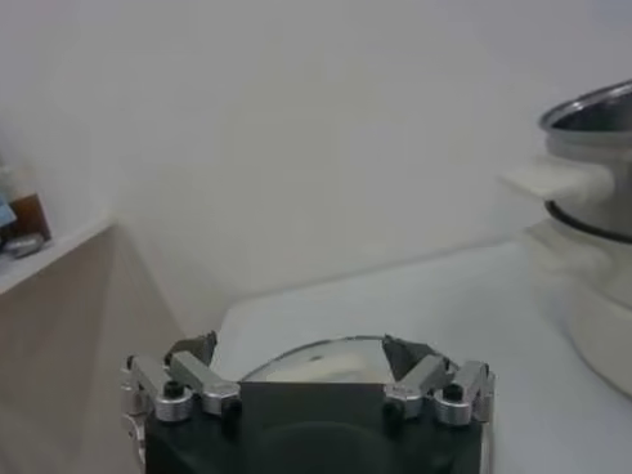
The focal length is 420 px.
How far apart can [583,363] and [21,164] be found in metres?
0.818

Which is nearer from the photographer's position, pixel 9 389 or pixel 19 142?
pixel 19 142

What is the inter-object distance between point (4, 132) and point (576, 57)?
0.860m

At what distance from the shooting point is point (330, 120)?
62.0 centimetres

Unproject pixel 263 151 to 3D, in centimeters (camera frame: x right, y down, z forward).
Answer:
(-8.1, -12.9, 63.9)

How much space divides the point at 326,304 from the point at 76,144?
47.1 cm

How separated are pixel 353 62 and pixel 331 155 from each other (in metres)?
0.131

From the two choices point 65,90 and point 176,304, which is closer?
point 65,90

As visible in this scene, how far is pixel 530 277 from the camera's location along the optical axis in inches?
21.46

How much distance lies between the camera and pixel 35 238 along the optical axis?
1.813 ft

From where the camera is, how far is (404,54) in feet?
1.936

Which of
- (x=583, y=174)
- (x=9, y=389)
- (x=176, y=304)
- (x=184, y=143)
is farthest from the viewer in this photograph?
(x=9, y=389)

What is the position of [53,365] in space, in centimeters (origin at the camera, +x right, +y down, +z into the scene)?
(-51.7, 25.2, 79.2)

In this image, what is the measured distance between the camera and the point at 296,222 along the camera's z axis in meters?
0.667

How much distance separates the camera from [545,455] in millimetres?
314

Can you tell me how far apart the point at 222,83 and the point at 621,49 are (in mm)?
536

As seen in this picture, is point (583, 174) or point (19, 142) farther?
point (19, 142)

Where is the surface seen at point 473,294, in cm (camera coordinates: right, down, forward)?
(19.6, 7.2, 54.2)

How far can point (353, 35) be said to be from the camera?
1.923 feet

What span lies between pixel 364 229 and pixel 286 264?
0.453 ft

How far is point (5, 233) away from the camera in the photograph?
1.869ft

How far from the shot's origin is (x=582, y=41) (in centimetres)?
57.5

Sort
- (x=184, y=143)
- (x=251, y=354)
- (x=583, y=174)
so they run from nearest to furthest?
1. (x=583, y=174)
2. (x=251, y=354)
3. (x=184, y=143)
